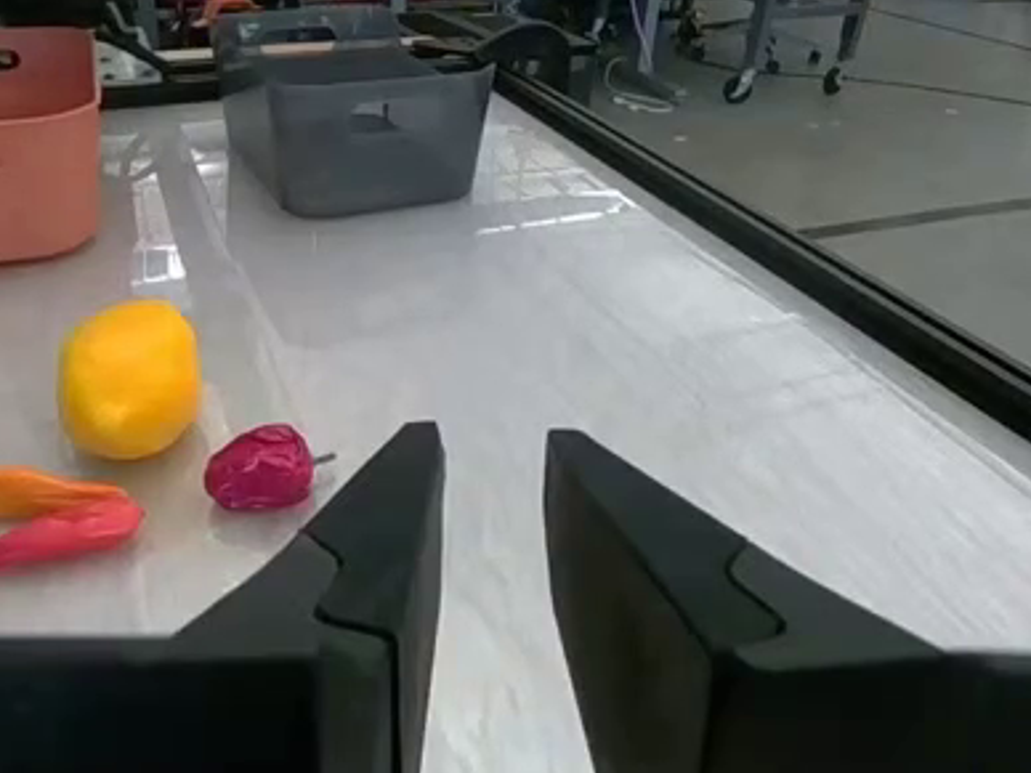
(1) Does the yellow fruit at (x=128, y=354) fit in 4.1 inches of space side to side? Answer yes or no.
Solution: Yes.
